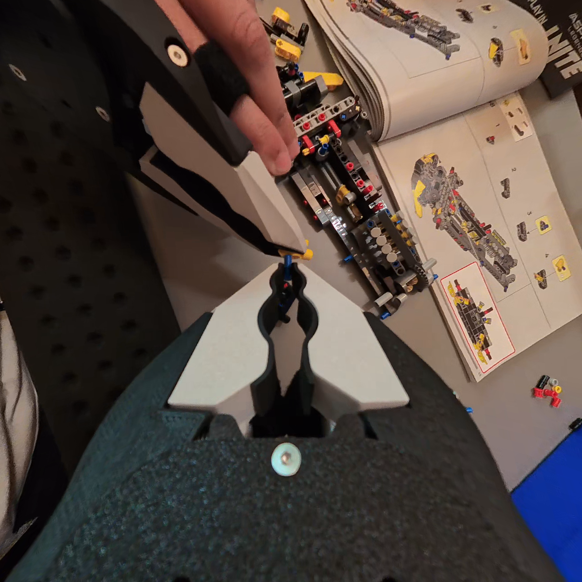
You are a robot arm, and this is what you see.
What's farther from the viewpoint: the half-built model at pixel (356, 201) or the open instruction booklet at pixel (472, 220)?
the open instruction booklet
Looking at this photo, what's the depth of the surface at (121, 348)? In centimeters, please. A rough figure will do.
18 cm
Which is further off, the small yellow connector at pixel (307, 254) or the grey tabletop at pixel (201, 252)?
the grey tabletop
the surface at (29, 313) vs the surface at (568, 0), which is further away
the surface at (568, 0)
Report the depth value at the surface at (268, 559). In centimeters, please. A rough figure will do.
4 cm
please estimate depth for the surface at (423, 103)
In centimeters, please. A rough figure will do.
22 cm
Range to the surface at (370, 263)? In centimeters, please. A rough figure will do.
23 cm
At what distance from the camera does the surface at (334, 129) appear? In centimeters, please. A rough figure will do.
21 cm
